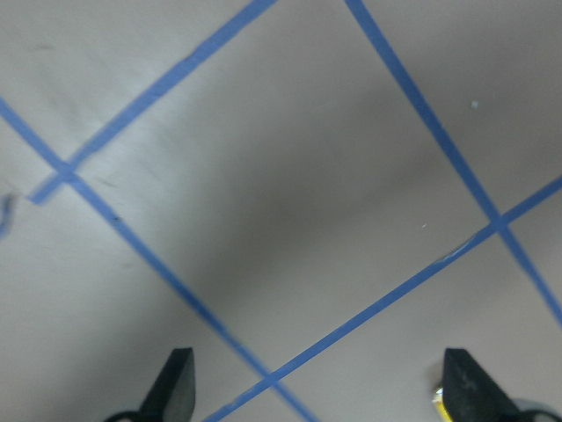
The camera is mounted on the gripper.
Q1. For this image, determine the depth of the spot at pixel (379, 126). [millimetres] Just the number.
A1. 305

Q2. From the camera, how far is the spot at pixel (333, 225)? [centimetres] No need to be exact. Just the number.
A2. 33

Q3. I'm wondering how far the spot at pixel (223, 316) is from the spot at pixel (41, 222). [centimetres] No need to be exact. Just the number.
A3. 16

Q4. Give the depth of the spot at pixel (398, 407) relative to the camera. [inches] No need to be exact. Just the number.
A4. 15

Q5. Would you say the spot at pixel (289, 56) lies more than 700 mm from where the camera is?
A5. No.

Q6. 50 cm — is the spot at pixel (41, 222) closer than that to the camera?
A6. Yes.

